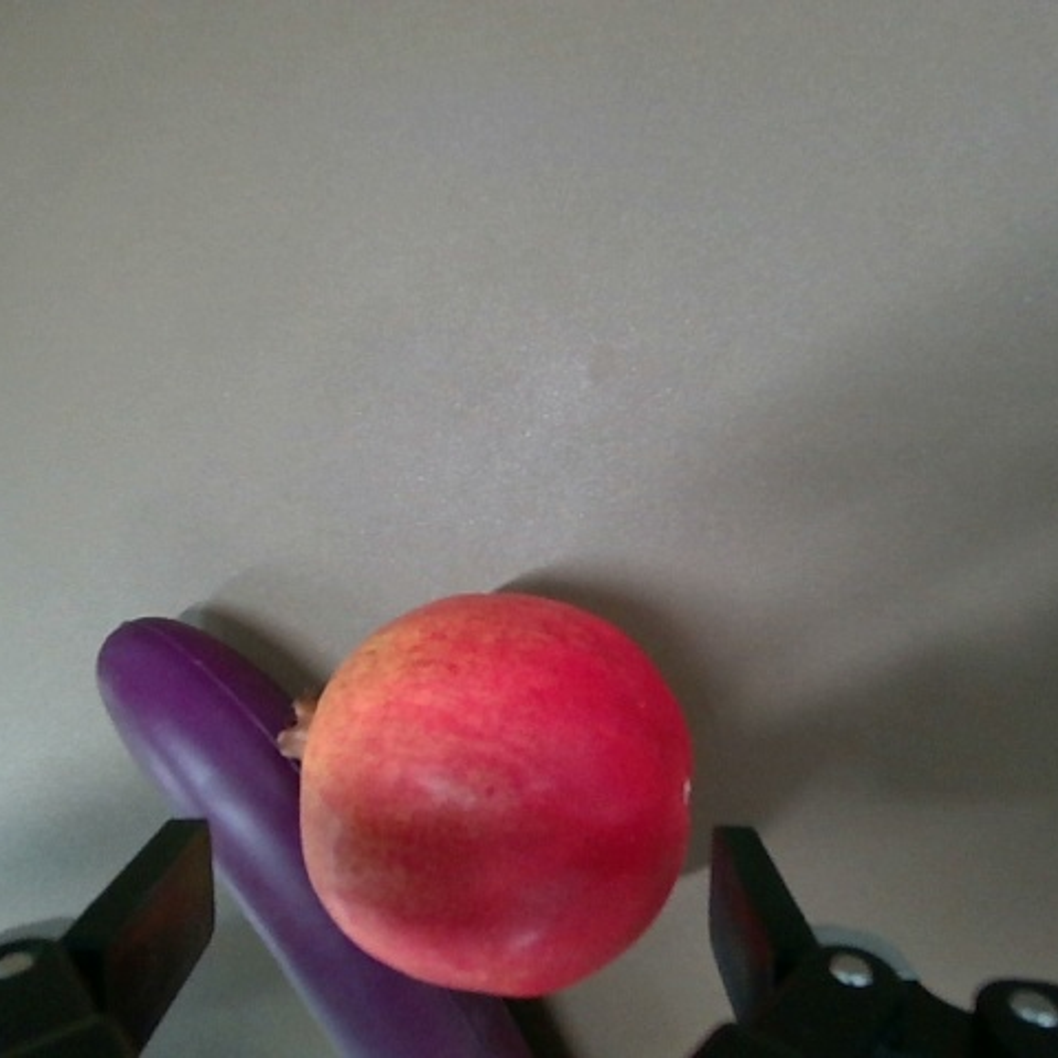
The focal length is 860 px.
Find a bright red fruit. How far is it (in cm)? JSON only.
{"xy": [499, 772], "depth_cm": 14.2}
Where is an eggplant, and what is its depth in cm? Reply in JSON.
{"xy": [199, 715], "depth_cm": 20.3}
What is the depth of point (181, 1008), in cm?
26.7
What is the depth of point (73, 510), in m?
0.25
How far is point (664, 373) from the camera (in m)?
0.19
